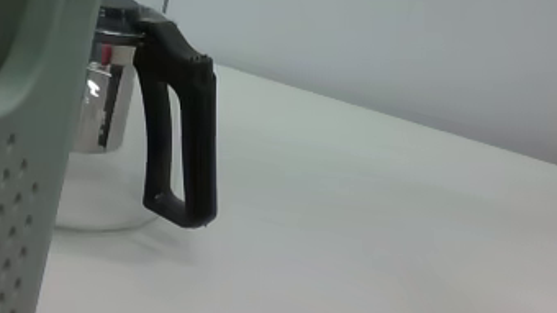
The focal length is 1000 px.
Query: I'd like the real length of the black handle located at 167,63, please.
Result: approx. 4.2 in
